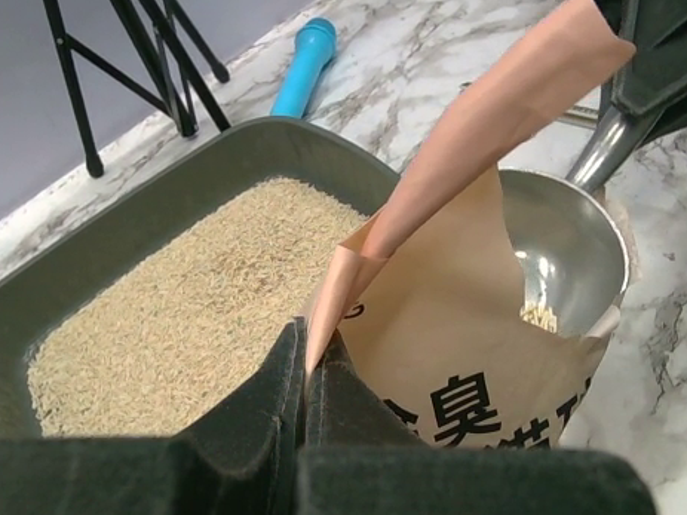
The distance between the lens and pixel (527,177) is 0.237 m.
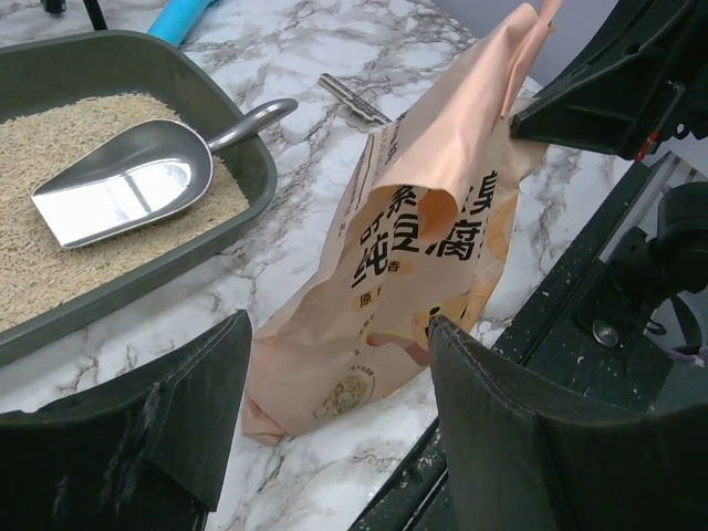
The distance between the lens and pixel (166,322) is 0.358 m.
